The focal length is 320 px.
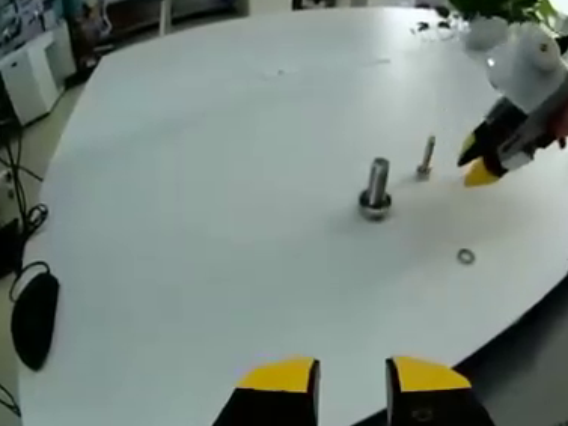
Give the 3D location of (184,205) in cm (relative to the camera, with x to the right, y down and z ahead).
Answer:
(-12.1, -0.9, 37.3)

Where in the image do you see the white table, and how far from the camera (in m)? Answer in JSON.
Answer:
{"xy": [207, 137], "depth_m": 0.466}

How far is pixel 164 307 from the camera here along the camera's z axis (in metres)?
0.28

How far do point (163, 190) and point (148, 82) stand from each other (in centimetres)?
41.3

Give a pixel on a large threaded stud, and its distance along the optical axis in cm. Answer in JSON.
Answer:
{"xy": [375, 185], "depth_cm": 30.7}

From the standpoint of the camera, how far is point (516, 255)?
0.28 metres

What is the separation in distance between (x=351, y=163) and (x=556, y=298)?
0.984ft

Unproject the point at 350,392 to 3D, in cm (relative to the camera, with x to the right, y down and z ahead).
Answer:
(4.7, 14.2, 22.0)

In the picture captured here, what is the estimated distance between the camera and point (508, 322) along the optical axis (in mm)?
233

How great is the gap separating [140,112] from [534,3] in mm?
1077

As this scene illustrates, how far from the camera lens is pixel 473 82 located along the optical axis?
581 mm

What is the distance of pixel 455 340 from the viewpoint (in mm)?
233

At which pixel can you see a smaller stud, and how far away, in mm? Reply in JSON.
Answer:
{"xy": [425, 164], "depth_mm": 361}

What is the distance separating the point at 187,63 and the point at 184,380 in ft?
2.30

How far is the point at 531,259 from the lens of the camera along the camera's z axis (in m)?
0.28

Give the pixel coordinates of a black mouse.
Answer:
(35,321)

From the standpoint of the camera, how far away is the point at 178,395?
0.23 meters

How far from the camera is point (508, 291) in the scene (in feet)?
0.84

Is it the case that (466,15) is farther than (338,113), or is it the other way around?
(466,15)

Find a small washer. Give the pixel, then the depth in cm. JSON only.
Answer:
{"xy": [464, 256], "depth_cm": 29.1}

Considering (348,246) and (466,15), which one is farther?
(466,15)

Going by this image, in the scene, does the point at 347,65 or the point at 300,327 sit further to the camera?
the point at 347,65
